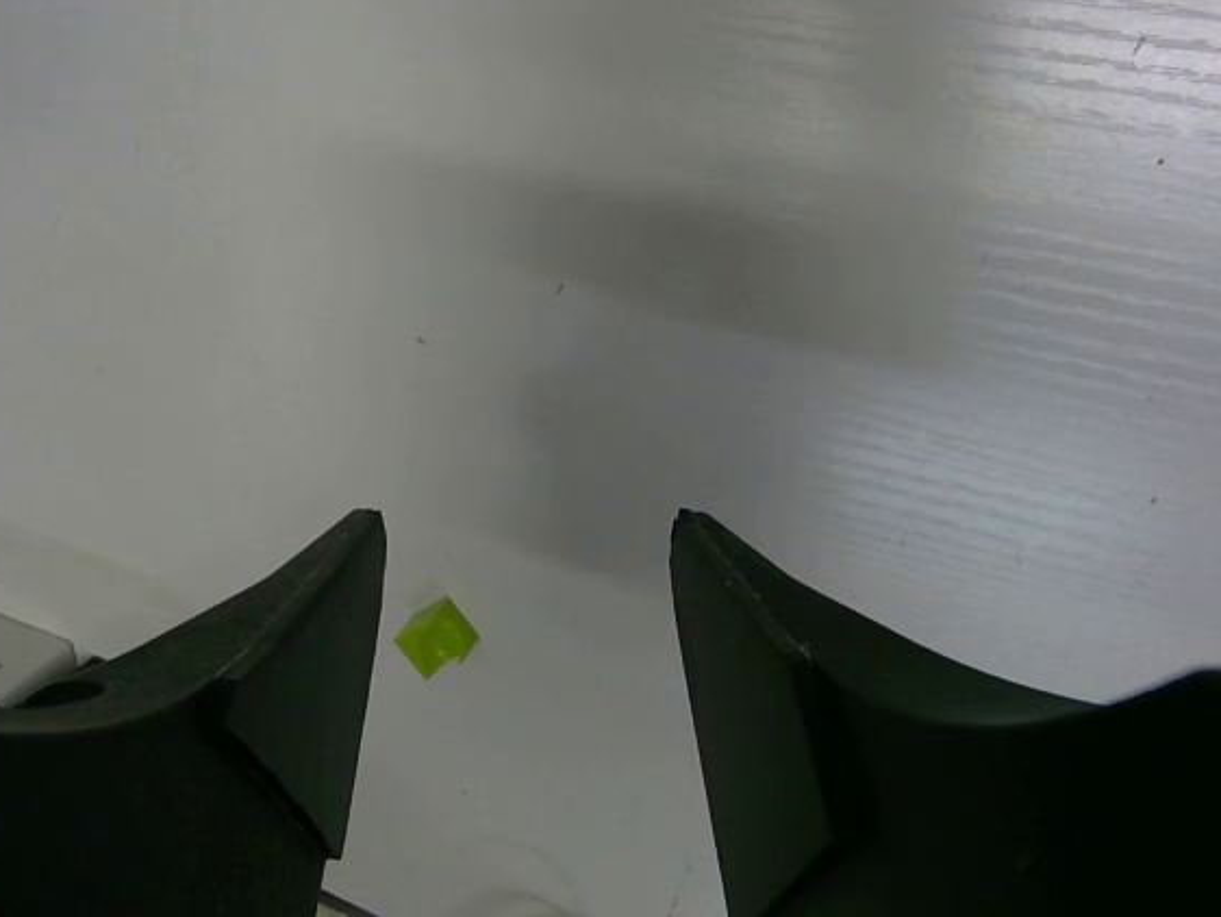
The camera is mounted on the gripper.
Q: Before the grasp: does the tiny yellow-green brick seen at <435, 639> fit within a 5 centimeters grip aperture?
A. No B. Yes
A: B
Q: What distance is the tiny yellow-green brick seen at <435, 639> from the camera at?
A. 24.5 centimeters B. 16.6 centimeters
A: A
